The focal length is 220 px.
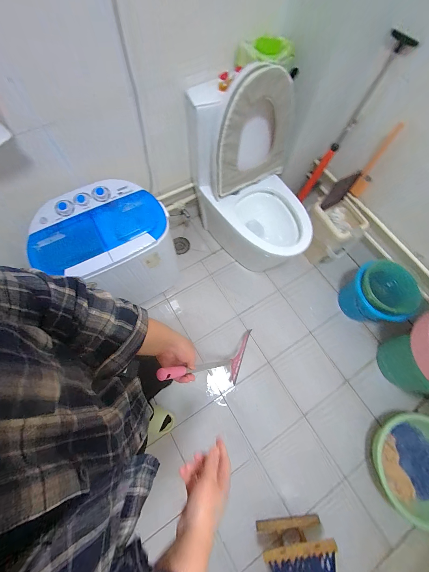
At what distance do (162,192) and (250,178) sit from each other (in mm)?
467

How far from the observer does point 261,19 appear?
2.706ft

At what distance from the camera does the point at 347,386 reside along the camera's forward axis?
122.7 centimetres

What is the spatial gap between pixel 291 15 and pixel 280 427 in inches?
71.37

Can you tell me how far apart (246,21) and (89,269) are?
1.024 metres

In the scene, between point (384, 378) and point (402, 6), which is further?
point (384, 378)

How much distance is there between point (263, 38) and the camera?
0.851 meters

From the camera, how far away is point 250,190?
1.186 meters

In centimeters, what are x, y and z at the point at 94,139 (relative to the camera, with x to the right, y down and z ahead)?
(-41.8, -51.3, 78.3)

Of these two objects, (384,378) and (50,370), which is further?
(384,378)

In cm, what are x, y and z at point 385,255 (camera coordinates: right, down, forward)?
(93.8, -16.8, 123.4)

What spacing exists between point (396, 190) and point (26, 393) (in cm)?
164.0

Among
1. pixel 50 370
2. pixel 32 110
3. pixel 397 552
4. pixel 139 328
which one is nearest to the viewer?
pixel 50 370

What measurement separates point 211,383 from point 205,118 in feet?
4.222

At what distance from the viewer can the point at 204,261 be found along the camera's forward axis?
147.6cm

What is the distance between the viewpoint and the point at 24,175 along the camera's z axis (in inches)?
31.03

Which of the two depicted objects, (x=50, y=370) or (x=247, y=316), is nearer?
(x=50, y=370)

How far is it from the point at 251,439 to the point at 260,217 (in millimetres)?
1196

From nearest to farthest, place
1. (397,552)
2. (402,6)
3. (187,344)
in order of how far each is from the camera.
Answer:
(187,344), (402,6), (397,552)

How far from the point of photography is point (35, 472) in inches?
6.95

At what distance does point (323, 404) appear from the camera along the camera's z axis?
3.954 ft

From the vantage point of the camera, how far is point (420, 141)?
1046 millimetres

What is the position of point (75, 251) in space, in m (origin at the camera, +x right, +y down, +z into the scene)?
(-0.524, -0.132, 0.846)
